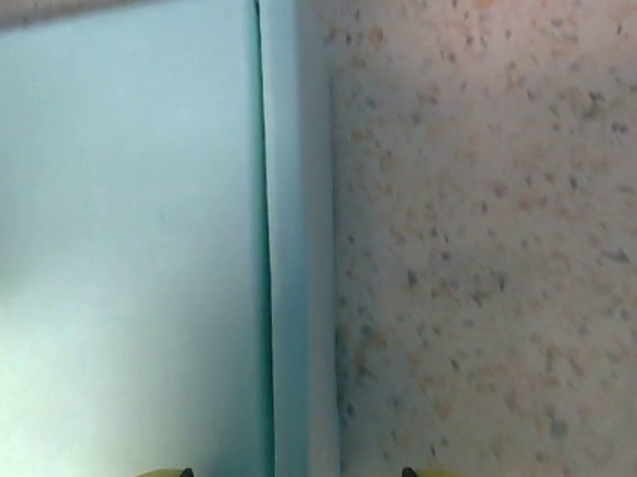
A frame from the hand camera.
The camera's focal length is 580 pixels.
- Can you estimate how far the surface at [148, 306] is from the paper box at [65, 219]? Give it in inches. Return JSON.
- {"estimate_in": 0.9}
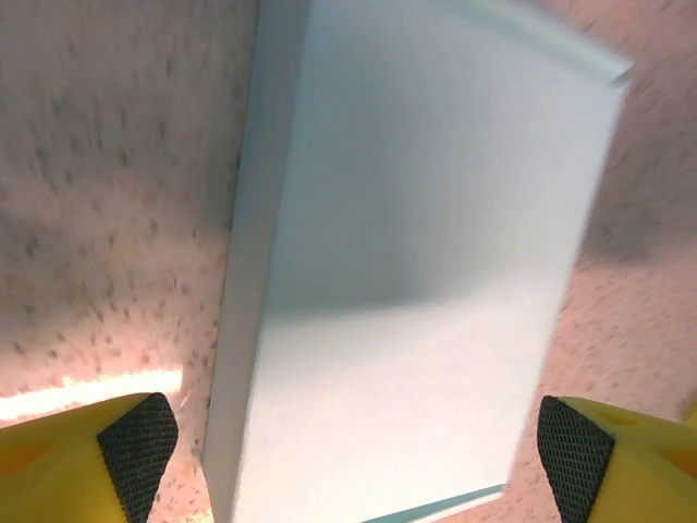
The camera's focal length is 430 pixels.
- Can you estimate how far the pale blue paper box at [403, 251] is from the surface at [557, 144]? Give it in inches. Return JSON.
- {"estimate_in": 2.3}
